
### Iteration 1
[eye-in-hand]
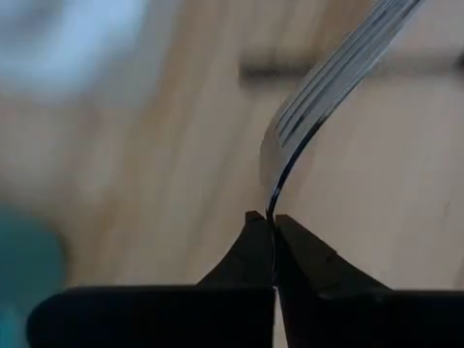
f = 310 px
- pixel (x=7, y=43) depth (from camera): 208mm
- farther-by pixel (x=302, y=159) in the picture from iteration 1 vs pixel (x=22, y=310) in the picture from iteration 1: 40mm

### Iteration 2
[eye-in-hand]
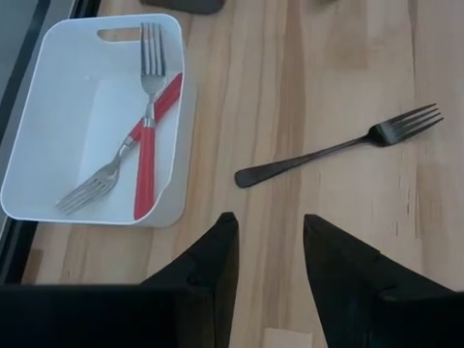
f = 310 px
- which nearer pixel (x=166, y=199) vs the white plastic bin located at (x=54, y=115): Pixel (x=166, y=199)
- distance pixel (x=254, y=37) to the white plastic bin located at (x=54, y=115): 230mm
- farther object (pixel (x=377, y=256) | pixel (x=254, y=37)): Pixel (x=254, y=37)
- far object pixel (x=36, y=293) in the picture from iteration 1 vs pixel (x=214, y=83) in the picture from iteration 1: Pixel (x=214, y=83) in the picture from iteration 1
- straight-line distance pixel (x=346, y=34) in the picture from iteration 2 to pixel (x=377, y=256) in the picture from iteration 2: 339mm
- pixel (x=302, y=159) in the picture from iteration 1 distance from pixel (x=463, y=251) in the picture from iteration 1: 118mm
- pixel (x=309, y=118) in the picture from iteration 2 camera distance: 324mm
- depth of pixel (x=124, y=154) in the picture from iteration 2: 342mm
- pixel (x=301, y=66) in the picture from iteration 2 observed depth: 344mm
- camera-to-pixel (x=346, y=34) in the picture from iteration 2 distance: 346mm
